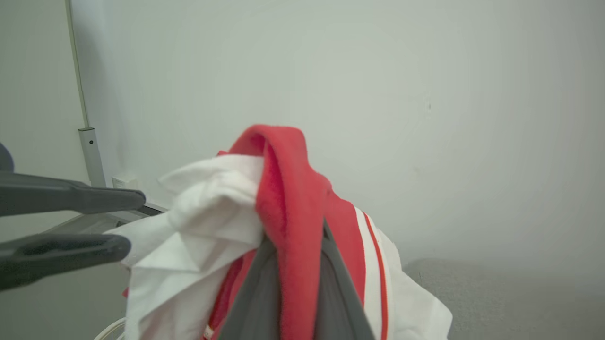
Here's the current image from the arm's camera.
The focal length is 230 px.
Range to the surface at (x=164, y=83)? 758 millimeters
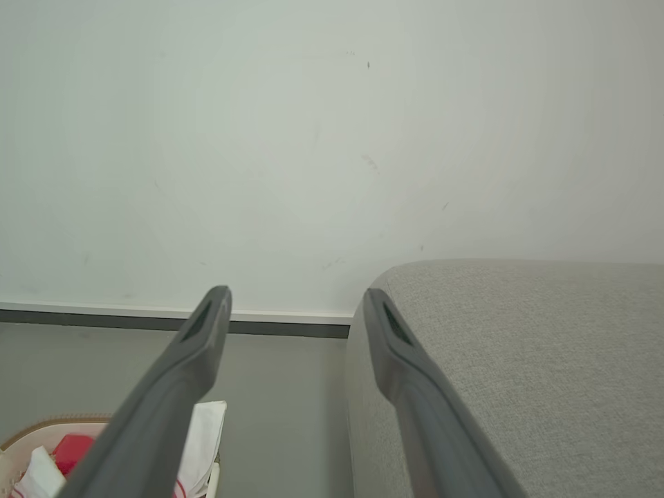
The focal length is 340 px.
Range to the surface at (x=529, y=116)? 646 millimeters
